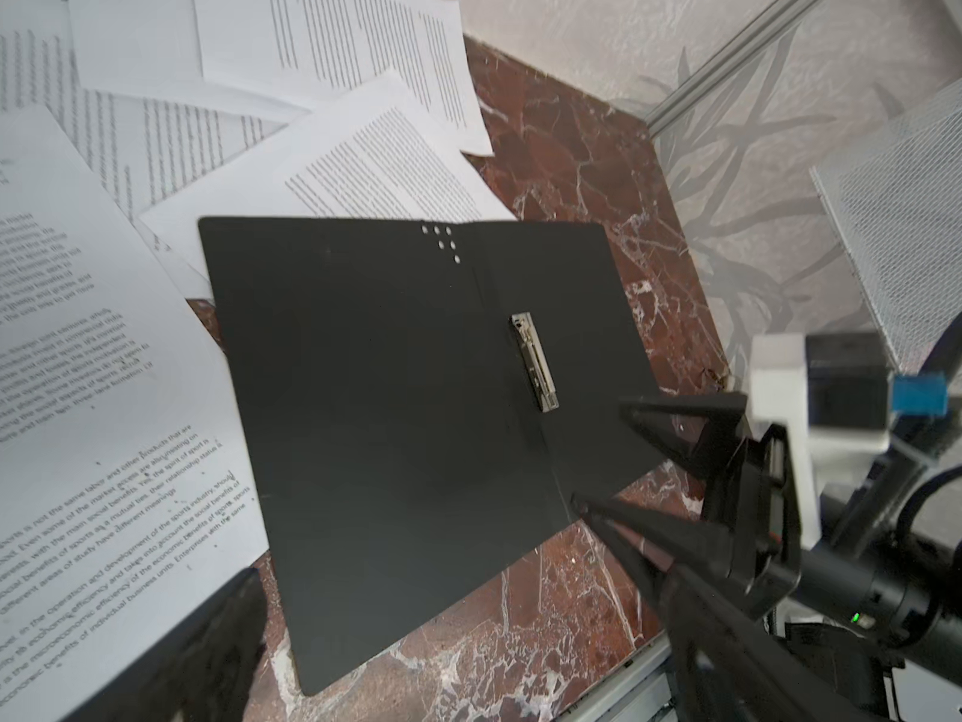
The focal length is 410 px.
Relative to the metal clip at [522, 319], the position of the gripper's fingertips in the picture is lower.
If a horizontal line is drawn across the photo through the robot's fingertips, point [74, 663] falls below it.
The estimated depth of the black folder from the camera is 0.33 m.
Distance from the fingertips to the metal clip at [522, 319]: 0.35 m.
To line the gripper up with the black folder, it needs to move 0.03 m to the left.
